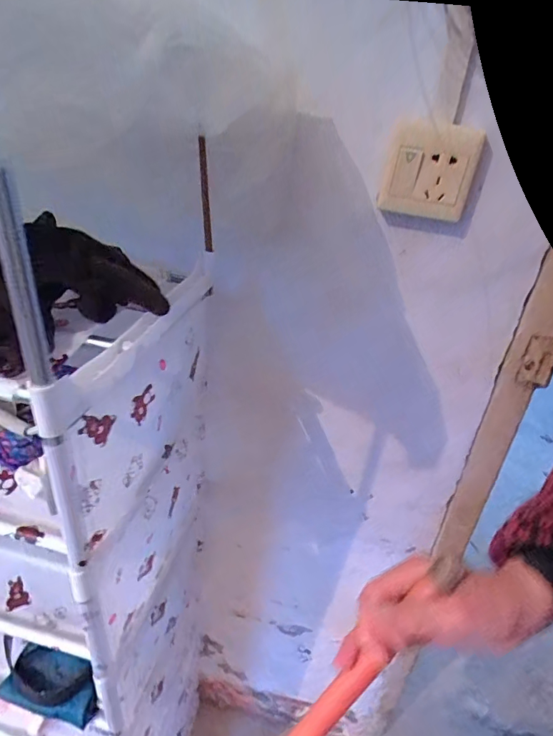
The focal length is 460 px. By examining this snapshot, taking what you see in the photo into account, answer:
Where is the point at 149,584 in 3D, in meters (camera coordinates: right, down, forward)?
(-0.142, 0.243, 0.509)

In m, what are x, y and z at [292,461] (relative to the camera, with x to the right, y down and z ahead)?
(0.024, 0.141, 0.683)

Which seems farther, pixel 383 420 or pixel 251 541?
pixel 251 541

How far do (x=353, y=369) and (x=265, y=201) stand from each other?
241 millimetres

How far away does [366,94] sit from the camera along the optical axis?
452 mm

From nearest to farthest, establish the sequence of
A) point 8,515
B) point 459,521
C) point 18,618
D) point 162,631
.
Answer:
point 8,515 → point 18,618 → point 162,631 → point 459,521

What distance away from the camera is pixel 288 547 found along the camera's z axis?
76.3cm

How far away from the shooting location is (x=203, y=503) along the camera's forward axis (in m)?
0.744

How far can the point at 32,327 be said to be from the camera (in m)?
0.284

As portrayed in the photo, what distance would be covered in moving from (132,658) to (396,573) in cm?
32.9

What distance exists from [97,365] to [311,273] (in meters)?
0.327

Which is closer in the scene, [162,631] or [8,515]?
[8,515]

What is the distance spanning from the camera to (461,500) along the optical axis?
63.7 cm

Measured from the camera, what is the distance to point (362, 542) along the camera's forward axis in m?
0.719

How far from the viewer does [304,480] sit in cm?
69.7

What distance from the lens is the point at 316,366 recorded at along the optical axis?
0.624 metres

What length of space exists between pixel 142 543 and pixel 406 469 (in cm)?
36.6

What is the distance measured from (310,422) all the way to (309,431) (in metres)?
0.014

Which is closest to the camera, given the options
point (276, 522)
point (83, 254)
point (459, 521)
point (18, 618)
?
point (83, 254)

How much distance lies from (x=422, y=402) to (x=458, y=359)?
0.073 metres

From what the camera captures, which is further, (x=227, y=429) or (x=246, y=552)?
(x=246, y=552)

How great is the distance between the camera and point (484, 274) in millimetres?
515

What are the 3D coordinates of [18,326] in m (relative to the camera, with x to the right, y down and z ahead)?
(-0.155, -0.025, 0.276)
